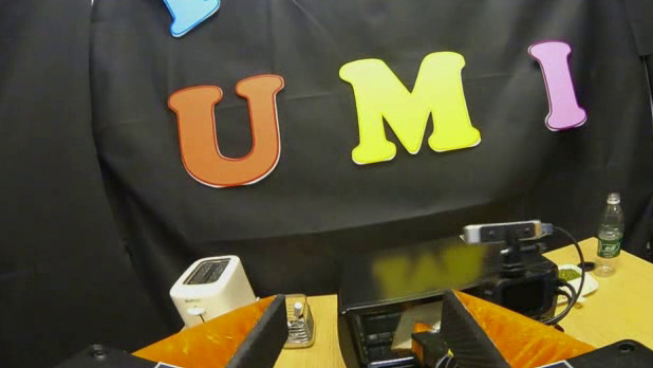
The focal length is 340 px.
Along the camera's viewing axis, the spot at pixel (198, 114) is 81.8 centimeters out.
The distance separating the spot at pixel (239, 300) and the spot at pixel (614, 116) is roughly 123.0 centimeters.
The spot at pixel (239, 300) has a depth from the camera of 65.2 centimeters.
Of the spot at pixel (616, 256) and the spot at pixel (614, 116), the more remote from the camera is the spot at pixel (614, 116).
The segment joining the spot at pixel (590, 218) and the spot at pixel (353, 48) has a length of 94.8 centimeters.
